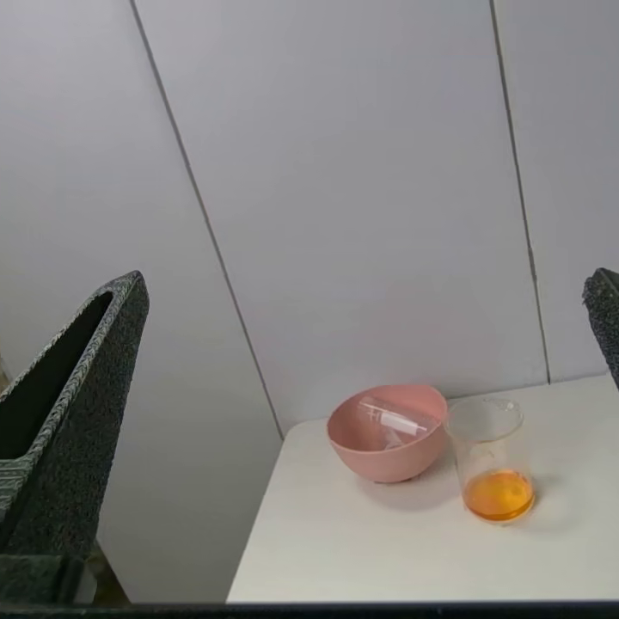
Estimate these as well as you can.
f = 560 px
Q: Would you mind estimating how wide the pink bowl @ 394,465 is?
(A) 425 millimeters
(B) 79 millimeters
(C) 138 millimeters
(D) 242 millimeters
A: C
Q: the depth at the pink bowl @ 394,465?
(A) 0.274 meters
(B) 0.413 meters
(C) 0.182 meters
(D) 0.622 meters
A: D
